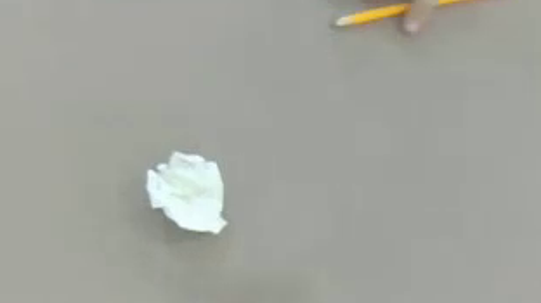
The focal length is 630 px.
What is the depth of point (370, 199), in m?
0.443
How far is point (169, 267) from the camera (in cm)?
41.0
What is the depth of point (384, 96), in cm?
46.4
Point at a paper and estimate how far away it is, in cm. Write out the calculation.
Location: (186, 184)
Opposite edges: (148, 193), (222, 193)
Apparent size = 222 - 148 = 74 px
Real size ≈ 4.9 cm
Depth = focal length × real size / apparent size = 630 × 4.9 / 74 = 41.7 cm
